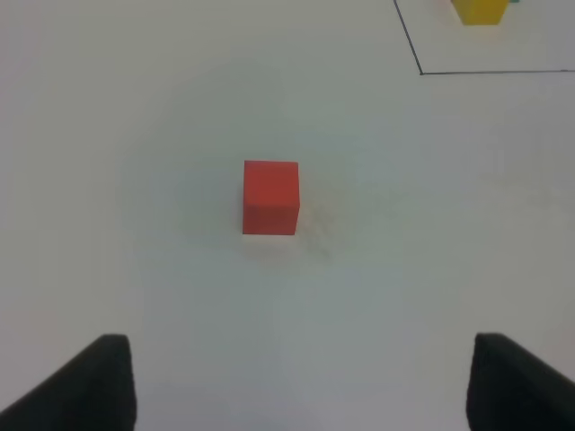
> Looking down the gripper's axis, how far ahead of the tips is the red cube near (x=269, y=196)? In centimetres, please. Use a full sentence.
Depth-wise, along the approach, the red cube near (x=269, y=196) lies in front of the fingers by 21.6 cm.
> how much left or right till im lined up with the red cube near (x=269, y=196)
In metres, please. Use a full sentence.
The side offset from the fingertips to the red cube near (x=269, y=196) works out to 0.016 m to the left.
